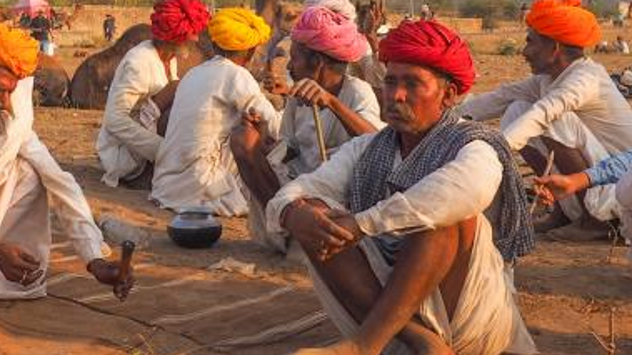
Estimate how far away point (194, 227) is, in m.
6.086
